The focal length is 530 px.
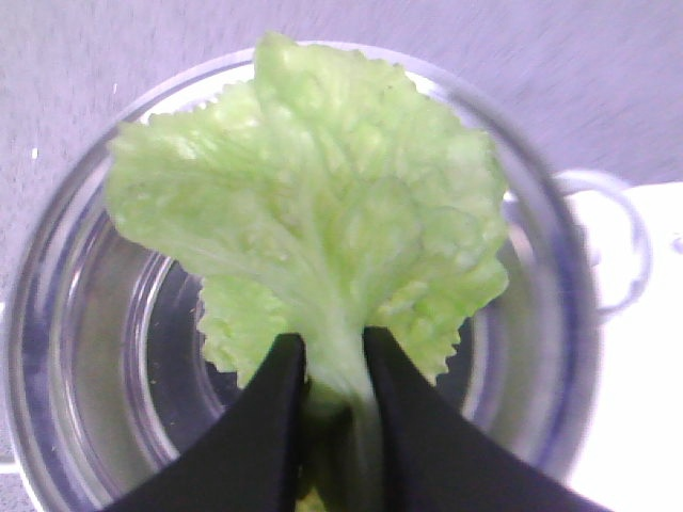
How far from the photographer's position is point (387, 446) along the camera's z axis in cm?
8.4

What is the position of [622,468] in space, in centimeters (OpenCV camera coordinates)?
(17.5, 14.2, 31.7)

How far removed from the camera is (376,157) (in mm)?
129

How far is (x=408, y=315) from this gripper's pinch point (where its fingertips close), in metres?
0.023

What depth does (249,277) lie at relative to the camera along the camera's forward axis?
0.397 ft

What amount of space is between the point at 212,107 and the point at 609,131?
1.167 ft

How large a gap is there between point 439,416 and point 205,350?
0.249 feet

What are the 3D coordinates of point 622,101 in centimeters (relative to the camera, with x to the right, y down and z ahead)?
(22.2, -9.9, 40.3)

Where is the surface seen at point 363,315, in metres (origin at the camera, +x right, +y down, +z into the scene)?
(0.007, 0.018, 0.113)

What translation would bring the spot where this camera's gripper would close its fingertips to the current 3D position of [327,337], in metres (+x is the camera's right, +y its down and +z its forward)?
(-0.001, -0.008, -0.011)

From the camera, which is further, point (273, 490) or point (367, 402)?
point (367, 402)

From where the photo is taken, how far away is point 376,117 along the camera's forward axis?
0.134 metres

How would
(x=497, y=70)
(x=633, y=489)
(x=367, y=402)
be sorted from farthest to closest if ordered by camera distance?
(x=497, y=70)
(x=633, y=489)
(x=367, y=402)

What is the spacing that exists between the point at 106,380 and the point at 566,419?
184 mm

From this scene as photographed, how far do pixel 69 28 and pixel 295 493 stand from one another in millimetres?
444

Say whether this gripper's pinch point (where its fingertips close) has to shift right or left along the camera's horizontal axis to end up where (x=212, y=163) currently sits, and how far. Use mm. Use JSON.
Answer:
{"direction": "left", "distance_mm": 28}

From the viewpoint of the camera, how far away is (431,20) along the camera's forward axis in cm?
42.7

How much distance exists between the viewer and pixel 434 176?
12.9 cm

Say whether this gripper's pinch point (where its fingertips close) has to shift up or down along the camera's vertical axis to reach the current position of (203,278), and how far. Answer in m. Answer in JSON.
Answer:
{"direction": "up", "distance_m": 0.018}

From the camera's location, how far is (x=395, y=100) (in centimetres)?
13.9

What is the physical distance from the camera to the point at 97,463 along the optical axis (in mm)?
198

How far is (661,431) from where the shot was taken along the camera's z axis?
324 millimetres

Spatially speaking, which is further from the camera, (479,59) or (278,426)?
(479,59)

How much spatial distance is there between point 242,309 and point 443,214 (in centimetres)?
5.3

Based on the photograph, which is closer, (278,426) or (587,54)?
(278,426)

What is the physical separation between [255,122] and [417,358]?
7.2 centimetres

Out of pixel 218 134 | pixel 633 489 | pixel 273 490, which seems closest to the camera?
pixel 273 490
